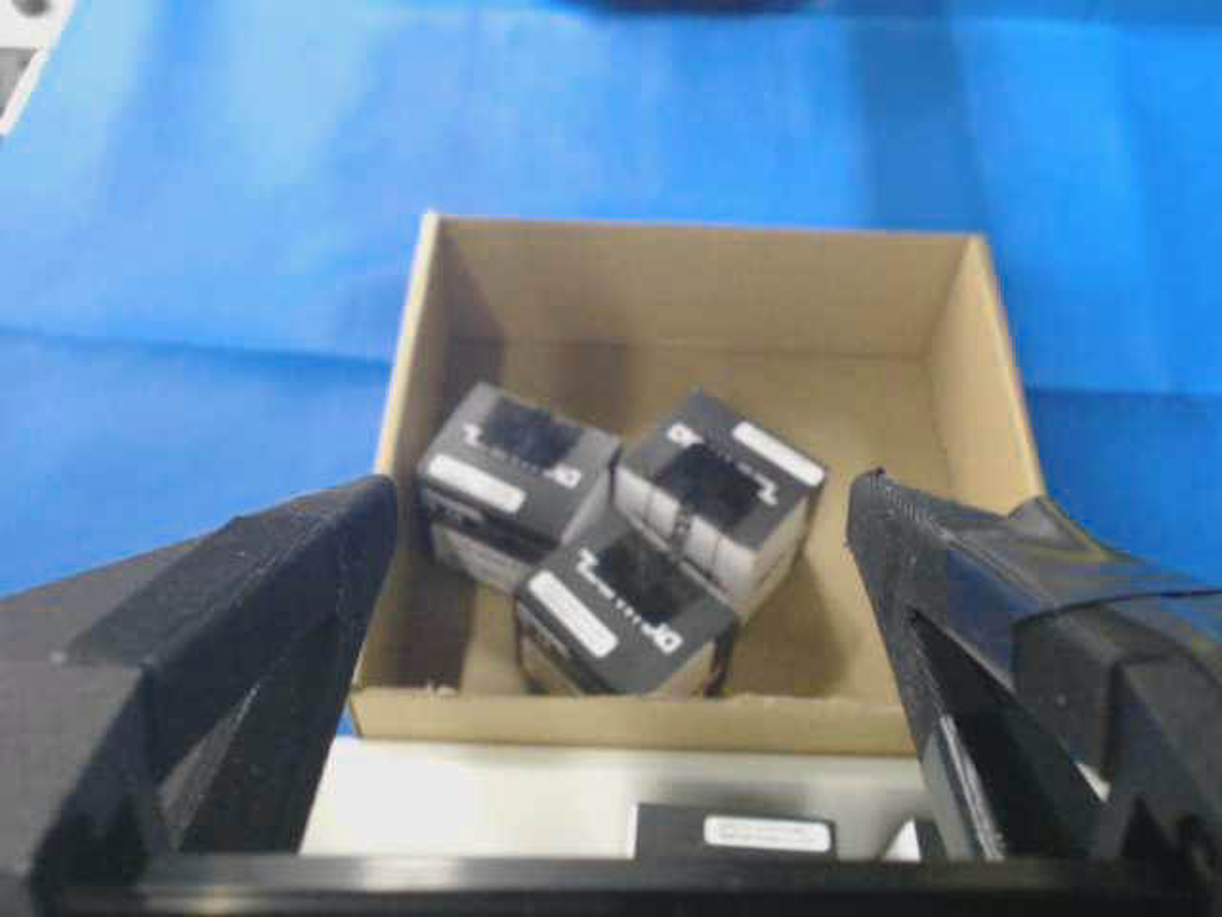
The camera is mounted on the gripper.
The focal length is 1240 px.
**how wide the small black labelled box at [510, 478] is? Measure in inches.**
2.4

